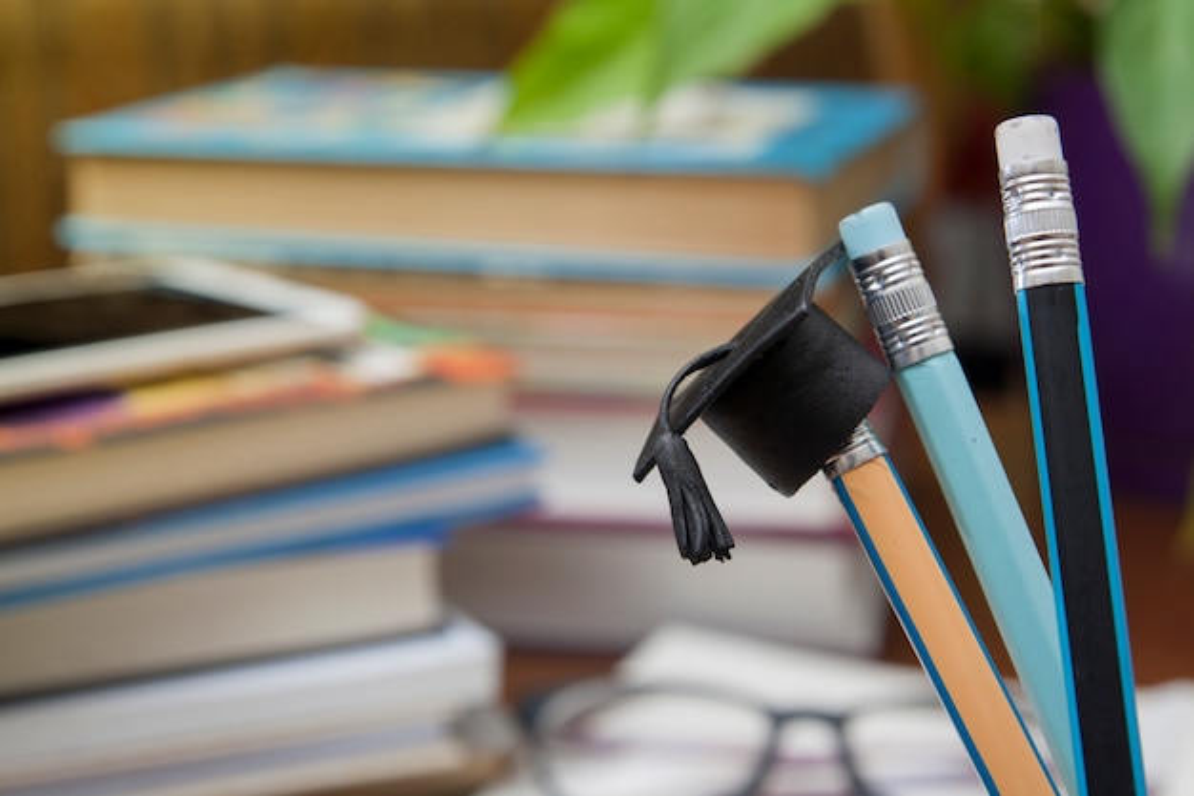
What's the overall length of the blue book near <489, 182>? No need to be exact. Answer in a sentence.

The longest side of the blue book near <489, 182> is approximately 23 centimeters.

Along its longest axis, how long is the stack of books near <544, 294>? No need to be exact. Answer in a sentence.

The longest side of the stack of books near <544, 294> is approximately 24 centimeters.

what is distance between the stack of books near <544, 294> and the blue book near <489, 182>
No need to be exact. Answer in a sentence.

A straight line from the stack of books near <544, 294> to the blue book near <489, 182> would be 3 centimeters long.

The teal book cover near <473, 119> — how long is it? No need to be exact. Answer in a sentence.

A ruler laid along the teal book cover near <473, 119> would read about 23 centimeters.

